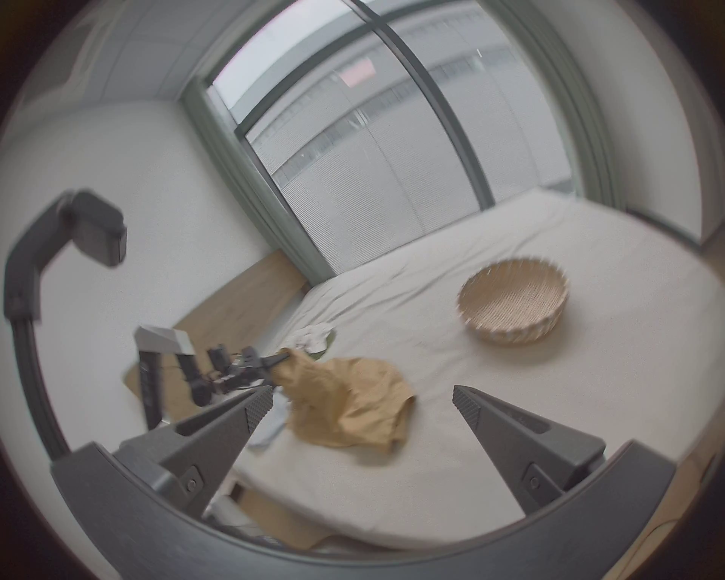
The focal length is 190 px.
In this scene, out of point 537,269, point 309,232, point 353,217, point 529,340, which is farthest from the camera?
point 309,232

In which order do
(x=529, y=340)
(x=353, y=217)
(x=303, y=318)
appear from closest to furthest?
(x=529, y=340)
(x=303, y=318)
(x=353, y=217)

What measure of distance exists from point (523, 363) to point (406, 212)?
4.250 feet

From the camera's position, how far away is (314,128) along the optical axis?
119.7 centimetres

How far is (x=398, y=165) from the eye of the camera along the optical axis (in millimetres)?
1223

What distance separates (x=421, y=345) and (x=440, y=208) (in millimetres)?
1148

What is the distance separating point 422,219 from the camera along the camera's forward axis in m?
1.366

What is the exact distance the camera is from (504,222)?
817 millimetres

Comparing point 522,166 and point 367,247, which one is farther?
point 367,247

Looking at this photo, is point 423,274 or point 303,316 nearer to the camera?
point 423,274

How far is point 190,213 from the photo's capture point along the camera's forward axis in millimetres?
1058

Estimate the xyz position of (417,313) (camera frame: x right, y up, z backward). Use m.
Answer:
(0.189, -0.074, -0.652)

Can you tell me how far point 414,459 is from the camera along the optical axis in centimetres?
28.5

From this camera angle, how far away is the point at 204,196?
1179 mm

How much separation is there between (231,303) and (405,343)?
1.117 meters

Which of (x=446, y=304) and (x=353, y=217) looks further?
(x=353, y=217)

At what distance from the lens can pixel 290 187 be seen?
58.42 inches

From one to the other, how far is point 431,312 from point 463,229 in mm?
695

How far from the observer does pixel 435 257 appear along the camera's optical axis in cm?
92.6

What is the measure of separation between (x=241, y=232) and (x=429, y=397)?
1.701 m

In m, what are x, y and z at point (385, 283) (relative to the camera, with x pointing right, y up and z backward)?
(0.119, 0.041, -0.995)

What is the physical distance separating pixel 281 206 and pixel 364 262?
837 mm

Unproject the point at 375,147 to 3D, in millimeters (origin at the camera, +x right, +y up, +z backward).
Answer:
(91, 1019, -1191)
